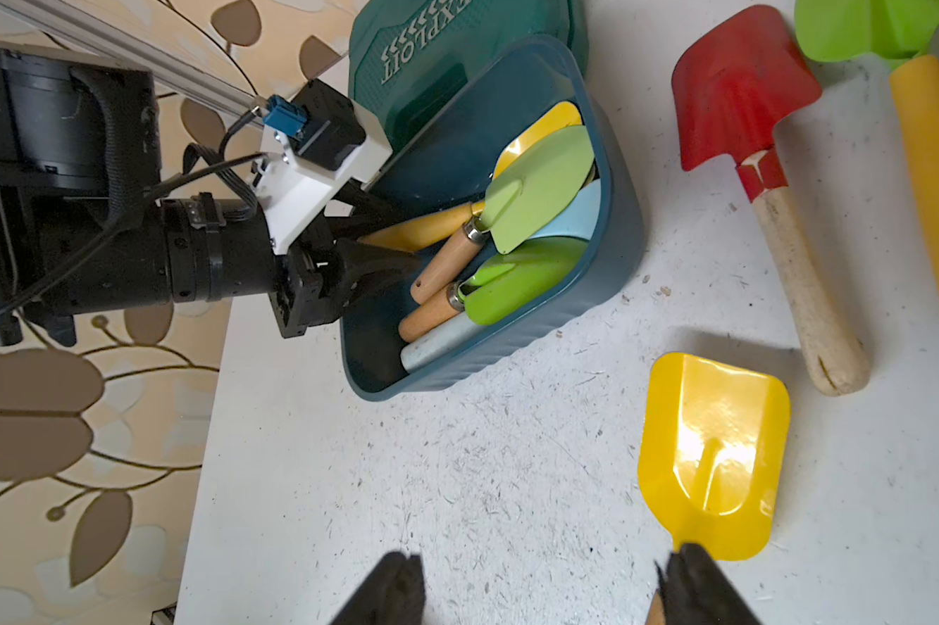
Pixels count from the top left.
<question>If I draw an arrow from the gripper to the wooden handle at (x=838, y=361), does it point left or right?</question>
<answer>right</answer>
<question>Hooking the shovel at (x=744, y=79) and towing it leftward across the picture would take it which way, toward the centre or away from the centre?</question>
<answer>toward the centre</answer>
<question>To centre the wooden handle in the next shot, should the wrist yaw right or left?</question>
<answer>right</answer>
